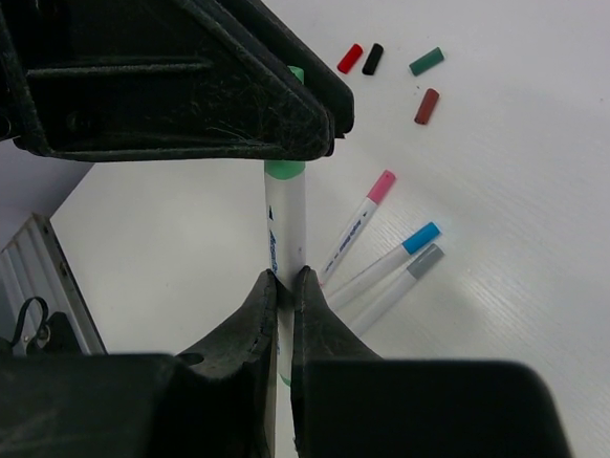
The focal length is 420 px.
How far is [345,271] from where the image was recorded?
35.9cm

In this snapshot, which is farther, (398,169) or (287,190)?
(398,169)

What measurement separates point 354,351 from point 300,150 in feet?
0.175

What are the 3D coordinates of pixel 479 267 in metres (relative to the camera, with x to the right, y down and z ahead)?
(0.131, 0.029, 0.309)

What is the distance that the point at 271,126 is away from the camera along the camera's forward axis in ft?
0.347

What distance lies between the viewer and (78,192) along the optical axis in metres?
0.581

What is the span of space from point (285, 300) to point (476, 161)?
27.4 centimetres

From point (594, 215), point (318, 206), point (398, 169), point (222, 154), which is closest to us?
point (222, 154)

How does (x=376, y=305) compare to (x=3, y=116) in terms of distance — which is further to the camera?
(x=376, y=305)

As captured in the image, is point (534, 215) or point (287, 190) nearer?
point (287, 190)

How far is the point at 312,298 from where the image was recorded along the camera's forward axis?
113 millimetres

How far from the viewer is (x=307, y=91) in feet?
0.341

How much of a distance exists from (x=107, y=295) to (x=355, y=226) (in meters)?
0.317

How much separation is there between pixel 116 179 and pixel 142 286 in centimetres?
16.8

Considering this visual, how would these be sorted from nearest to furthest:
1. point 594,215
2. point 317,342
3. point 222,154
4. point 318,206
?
point 317,342 < point 222,154 < point 594,215 < point 318,206

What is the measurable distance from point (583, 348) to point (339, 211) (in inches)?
8.24

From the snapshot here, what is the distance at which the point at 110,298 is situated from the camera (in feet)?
1.589

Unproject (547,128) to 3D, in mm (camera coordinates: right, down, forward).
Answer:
(188, -78, 317)

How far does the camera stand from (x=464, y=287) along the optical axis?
0.310 m

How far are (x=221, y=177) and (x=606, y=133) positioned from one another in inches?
13.84

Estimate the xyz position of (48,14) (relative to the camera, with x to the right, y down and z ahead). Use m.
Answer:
(-0.065, -0.054, 0.103)

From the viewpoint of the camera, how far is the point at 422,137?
36.2 centimetres

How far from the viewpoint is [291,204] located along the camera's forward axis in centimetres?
13.0
